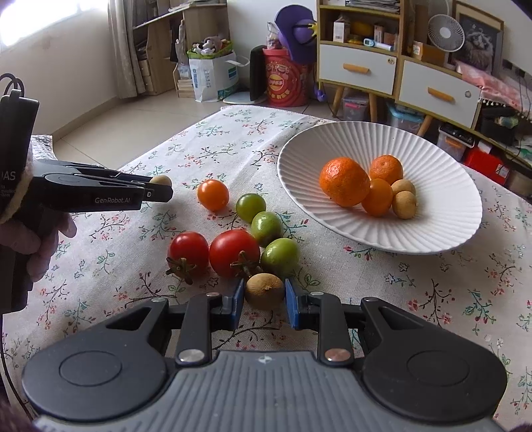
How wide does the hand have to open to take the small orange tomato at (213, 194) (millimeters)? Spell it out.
Thirty-four millimetres
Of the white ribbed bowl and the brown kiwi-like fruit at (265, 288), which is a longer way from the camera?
The white ribbed bowl
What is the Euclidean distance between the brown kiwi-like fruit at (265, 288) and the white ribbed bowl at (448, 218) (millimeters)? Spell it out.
One hundred seventy-nine millimetres
